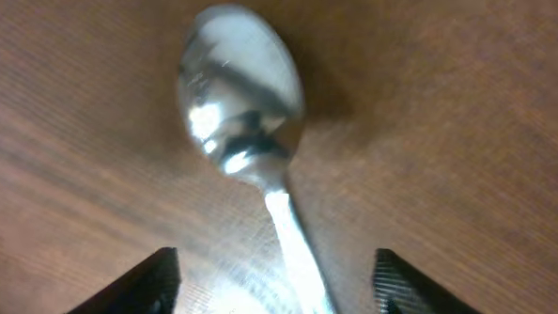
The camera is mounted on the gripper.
The z-distance from the camera to the loose spoon seen at [242, 95] is 0.11m.
The z-distance from the camera to the spot at pixel [131, 62] is 0.11m.
The z-distance from the camera to the spot at pixel [81, 274] is 0.13m.
The z-distance from the camera to the spot at pixel [364, 291] is 0.14m.
